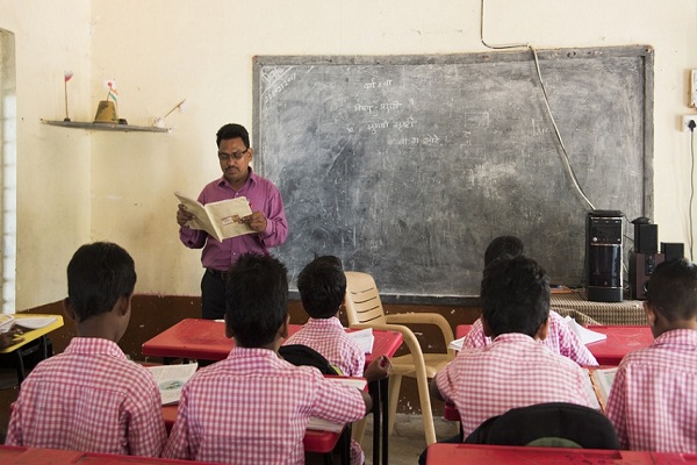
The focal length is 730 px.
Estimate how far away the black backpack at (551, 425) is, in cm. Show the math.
Opposite edges: (465, 439), (619, 445)
True size ≈ 30.0 cm
Size in the image = √((619 − 465)² + (445 − 439)²) = 154 px
Distance from the camera = focal length × true size / size in the image = 730 × 30.0 / 154 = 142.2 cm
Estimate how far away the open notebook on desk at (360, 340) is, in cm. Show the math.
Opposite edges: (348, 336), (374, 336)
True size ≈ 9.7 cm
Size in the image = 374 − 348 = 26 px
Distance from the camera = focal length × true size / size in the image = 730 × 9.7 / 26 = 272.3 cm
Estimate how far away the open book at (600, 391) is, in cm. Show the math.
Opposite edges: (602, 367), (602, 411)
True size ≈ 12.1 cm
Size in the image = 411 − 367 = 44 px
Distance from the camera = focal length × true size / size in the image = 730 × 12.1 / 44 = 200.8 cm
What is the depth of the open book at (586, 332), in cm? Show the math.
Opposite edges: (564, 318), (606, 339)
True size ≈ 18.1 cm
Size in the image = √((606 − 564)² + (339 − 318)²) = 47 px
Distance from the camera = focal length × true size / size in the image = 730 × 18.1 / 47 = 281.1 cm
